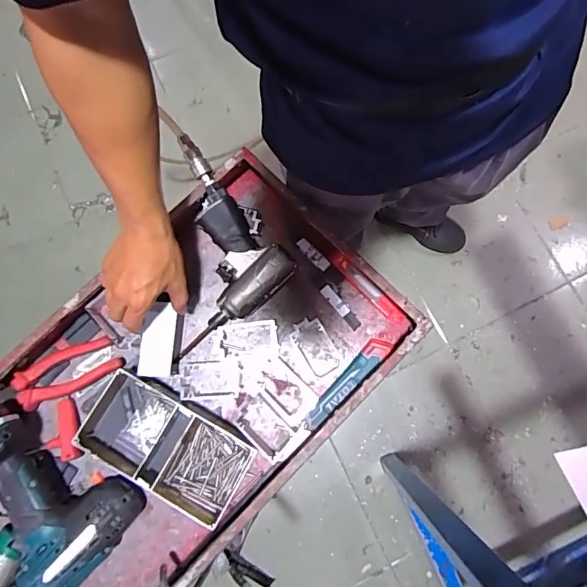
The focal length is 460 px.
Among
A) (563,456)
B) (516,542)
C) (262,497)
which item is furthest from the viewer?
(516,542)

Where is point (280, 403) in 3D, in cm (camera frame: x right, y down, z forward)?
(-1.6, 14.5, 62.7)

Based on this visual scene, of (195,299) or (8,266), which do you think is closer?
(195,299)

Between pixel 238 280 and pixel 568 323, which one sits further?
pixel 568 323

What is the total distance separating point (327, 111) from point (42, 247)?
48.63 inches

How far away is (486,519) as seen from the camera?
1.161 m

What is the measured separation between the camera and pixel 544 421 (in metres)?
1.215

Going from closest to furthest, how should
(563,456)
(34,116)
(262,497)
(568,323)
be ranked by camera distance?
(563,456) → (262,497) → (568,323) → (34,116)

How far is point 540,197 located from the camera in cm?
131.9

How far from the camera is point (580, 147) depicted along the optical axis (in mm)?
1344

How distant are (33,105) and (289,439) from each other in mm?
1378

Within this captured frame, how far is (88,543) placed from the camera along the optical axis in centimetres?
55.8

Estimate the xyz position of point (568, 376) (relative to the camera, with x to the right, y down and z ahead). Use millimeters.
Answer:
(744, 221, 1235)

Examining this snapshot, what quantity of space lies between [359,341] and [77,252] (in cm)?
104.3

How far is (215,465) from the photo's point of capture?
1.988 feet

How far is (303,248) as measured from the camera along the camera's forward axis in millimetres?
649

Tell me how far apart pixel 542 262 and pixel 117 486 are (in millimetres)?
1225

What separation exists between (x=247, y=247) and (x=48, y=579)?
0.436m

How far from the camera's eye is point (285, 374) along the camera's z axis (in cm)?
63.5

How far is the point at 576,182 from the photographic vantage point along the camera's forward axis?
1335mm

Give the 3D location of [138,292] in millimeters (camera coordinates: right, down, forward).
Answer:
(-173, -3, 521)

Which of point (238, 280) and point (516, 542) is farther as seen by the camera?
point (516, 542)

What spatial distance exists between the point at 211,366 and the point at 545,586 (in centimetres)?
43.6
